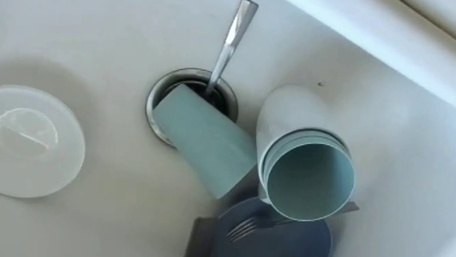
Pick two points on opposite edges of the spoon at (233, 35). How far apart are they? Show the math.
Actual size ≈ 11.7 cm
Opposite edges: (206, 89), (251, 0)
Apparent size = √((251 - 206)² + (89 - 0)²) = 100 px
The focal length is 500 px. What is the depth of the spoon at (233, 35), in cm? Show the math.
Depth = focal length · actual size / apparent size = 500 · 11.7 / 100 = 58.5 cm
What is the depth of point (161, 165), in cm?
66.5
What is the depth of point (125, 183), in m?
0.670
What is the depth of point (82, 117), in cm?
61.3
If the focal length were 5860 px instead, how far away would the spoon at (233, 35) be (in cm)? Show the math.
Depth = focal length · actual size / apparent size = 5860 · 11.7 / 100 = 685.6 cm
